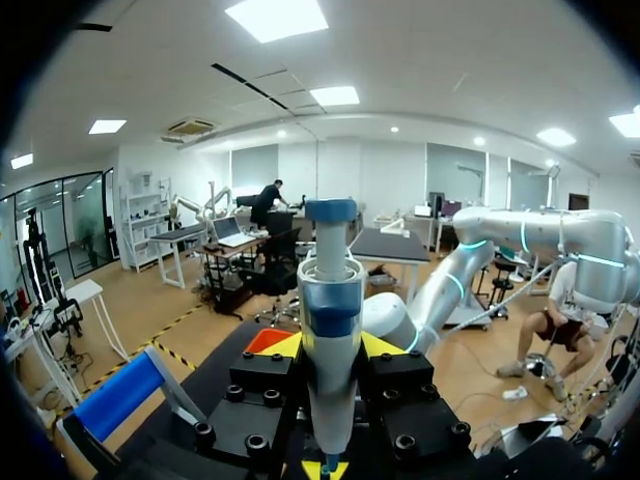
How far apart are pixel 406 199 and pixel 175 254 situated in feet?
15.469

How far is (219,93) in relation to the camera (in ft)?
7.212

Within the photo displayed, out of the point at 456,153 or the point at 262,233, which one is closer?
the point at 262,233

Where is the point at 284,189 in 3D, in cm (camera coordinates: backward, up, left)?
(-559.0, 132.5, 91.9)

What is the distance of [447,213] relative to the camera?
444.4 centimetres

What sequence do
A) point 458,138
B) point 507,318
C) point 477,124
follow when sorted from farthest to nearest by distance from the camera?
point 458,138 > point 477,124 > point 507,318

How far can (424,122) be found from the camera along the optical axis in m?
3.110

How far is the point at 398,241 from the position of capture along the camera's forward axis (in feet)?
7.206

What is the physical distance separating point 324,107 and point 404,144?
2.381 meters

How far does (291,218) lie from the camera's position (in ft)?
12.040

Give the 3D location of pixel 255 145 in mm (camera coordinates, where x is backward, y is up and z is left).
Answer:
(-5316, 2520, 1718)

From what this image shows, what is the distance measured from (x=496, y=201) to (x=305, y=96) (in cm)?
490.3

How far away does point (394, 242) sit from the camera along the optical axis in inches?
84.99

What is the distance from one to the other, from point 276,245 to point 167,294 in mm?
1861

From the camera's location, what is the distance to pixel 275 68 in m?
1.800

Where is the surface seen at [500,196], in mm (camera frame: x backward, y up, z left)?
(-4051, 1168, -4458)

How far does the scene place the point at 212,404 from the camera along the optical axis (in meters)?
0.415

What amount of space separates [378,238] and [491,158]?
4498 mm

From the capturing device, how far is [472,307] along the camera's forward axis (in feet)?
6.390

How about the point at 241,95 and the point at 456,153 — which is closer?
the point at 241,95

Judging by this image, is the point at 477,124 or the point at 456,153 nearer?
the point at 477,124

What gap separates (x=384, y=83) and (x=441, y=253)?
11.816ft

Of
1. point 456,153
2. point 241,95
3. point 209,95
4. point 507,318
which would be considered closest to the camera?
point 507,318
